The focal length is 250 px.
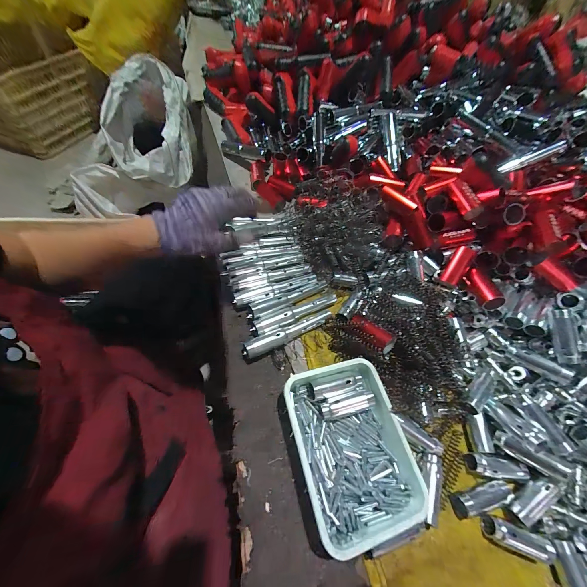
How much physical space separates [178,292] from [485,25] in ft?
3.074

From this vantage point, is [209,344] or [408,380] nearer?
[408,380]

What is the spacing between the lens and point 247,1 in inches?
31.03

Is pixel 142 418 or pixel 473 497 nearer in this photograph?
pixel 473 497

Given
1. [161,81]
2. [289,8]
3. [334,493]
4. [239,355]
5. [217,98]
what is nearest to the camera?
[334,493]

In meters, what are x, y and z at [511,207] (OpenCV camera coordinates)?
(0.327, -0.129, 0.376)

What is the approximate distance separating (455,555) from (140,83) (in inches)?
48.39

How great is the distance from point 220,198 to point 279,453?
316 millimetres

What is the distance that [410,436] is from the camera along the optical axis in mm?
328

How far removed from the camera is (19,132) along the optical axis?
43.64 inches

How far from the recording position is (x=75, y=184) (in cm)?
75.0

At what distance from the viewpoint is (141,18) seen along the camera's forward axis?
858 millimetres

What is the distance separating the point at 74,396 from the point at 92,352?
6.1 cm

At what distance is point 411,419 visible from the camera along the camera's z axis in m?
0.327

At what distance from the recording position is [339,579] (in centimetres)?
25.7

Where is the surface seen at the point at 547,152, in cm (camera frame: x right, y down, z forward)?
(45.4, -25.2, 44.9)

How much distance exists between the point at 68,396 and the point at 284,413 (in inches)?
8.80

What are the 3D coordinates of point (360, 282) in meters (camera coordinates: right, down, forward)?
(0.114, -0.018, 0.422)

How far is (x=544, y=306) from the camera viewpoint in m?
0.372

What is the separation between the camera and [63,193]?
1.101 meters

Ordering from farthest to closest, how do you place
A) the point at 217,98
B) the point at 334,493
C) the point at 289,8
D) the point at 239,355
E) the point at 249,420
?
the point at 289,8, the point at 217,98, the point at 239,355, the point at 249,420, the point at 334,493

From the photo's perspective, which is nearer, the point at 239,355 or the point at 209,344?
the point at 239,355

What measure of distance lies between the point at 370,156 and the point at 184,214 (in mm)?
417
